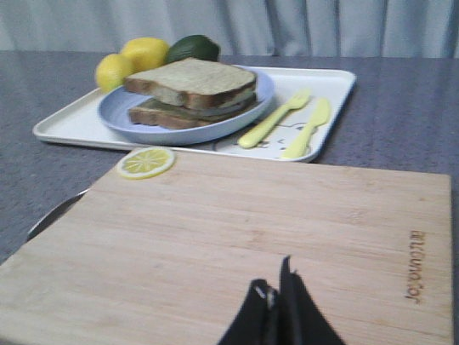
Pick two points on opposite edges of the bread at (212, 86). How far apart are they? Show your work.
True size ≈ 14.9 cm
Edge pixels: (135, 74), (254, 93)
Size in pixels = √((254 − 135)² + (93 − 74)²) = 121 px
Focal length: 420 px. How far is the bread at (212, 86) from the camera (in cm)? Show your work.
Distance from the camera = focal length × true size ÷ size in pixels = 420 × 14.9 ÷ 121 = 51.7 cm
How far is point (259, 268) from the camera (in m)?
0.30
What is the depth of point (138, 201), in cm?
38.4
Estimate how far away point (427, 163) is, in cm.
42.7
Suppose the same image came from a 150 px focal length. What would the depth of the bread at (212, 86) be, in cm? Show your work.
Distance from the camera = focal length × true size ÷ size in pixels = 150 × 14.9 ÷ 121 = 18.5 cm
